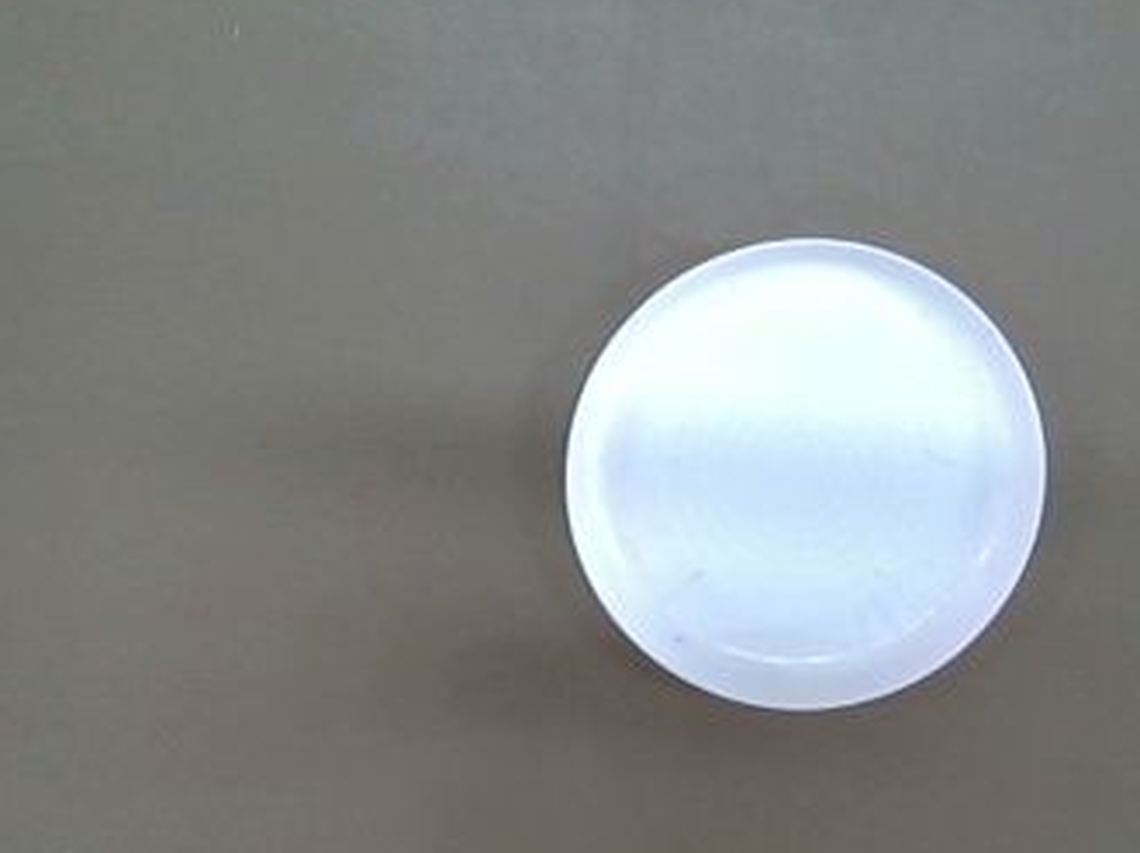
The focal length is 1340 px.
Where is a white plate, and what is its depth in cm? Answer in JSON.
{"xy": [810, 433], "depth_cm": 52.5}
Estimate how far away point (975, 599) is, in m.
0.531
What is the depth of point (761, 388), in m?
0.522
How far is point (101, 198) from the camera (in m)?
0.514
